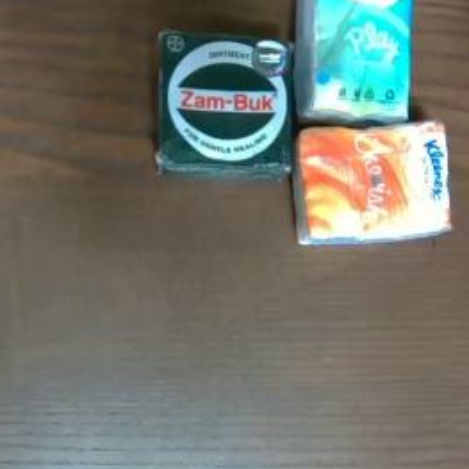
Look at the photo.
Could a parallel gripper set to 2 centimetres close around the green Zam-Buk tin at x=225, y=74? no
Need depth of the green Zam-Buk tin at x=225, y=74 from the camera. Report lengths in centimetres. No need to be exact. That's 27 centimetres.
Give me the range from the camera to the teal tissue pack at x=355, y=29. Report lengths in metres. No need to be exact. Depth: 0.27 metres.
